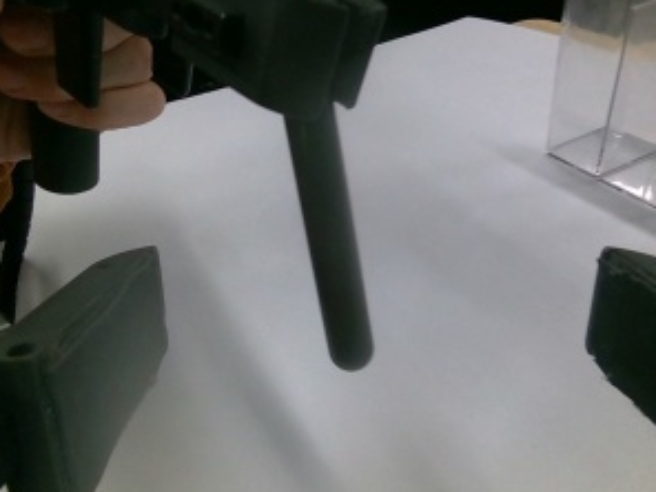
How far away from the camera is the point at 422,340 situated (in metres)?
0.21

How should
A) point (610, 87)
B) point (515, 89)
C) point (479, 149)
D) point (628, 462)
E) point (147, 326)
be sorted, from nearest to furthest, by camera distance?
1. point (147, 326)
2. point (628, 462)
3. point (610, 87)
4. point (479, 149)
5. point (515, 89)

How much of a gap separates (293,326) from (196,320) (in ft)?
0.16

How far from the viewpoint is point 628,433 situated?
0.532 ft

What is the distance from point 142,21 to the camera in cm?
10.6

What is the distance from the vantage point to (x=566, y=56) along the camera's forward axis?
26.3 centimetres

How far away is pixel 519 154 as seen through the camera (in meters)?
0.31

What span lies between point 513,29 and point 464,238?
0.36 meters

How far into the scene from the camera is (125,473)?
0.586ft

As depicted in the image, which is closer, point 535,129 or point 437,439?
point 437,439

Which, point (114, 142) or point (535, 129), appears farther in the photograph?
point (114, 142)

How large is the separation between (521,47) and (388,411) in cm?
41.7

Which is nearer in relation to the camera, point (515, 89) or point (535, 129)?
point (535, 129)

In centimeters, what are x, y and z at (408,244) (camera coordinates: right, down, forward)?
(4.3, -0.1, 25.7)

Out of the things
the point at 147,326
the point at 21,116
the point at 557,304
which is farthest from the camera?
the point at 557,304

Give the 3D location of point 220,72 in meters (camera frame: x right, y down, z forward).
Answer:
(-0.023, -0.037, 0.102)

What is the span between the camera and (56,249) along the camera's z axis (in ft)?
1.00

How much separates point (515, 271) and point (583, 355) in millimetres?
53

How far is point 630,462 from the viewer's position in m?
0.15

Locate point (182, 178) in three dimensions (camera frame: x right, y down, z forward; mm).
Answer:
(-106, -50, 354)

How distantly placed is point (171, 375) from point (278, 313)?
0.178 feet

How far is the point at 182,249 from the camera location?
0.28 meters

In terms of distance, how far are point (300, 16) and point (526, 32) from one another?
0.50 m
